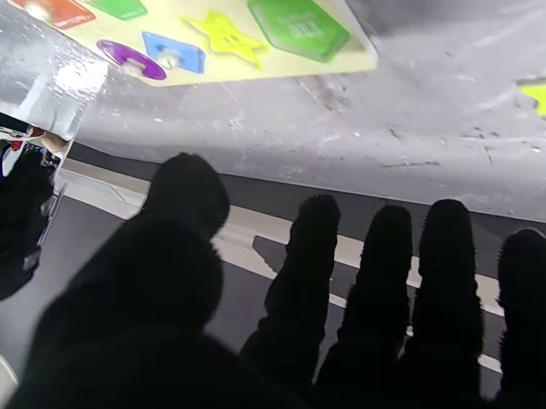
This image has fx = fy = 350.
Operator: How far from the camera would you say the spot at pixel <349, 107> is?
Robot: 0.249 metres
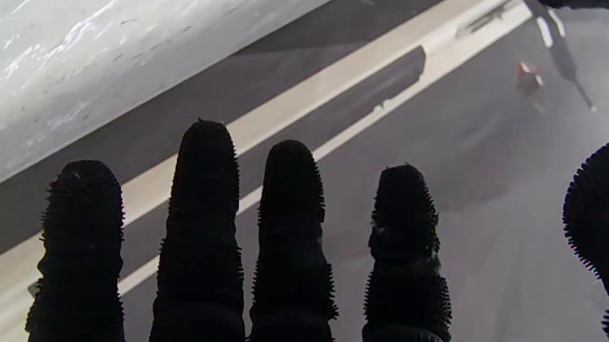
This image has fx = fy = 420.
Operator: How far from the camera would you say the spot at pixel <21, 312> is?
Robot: 0.396 metres
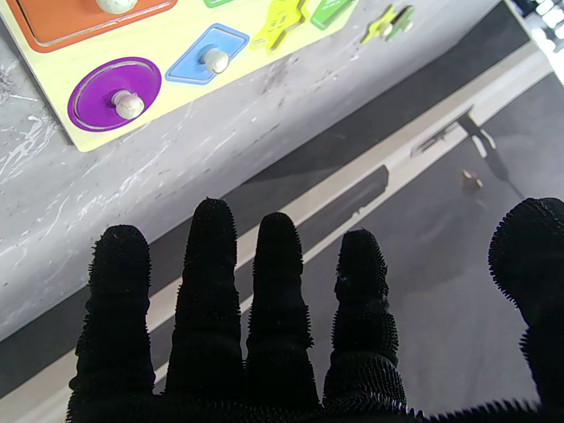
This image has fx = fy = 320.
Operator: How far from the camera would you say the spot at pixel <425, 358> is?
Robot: 0.597 metres
